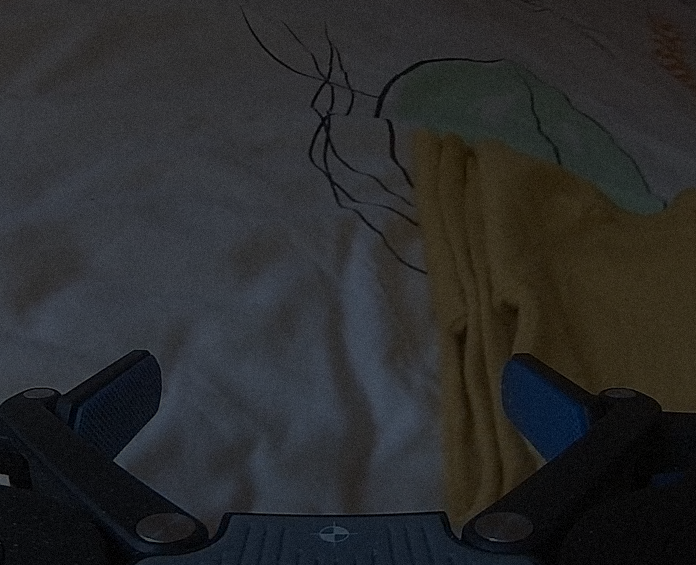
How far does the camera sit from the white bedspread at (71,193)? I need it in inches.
7.5 in

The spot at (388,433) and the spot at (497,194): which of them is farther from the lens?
The spot at (497,194)

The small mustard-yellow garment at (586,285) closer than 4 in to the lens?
No

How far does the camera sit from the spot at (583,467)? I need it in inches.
3.0 in

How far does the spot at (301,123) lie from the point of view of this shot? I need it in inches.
11.2 in

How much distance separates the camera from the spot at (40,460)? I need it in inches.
2.9 in

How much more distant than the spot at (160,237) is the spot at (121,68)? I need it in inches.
2.1 in

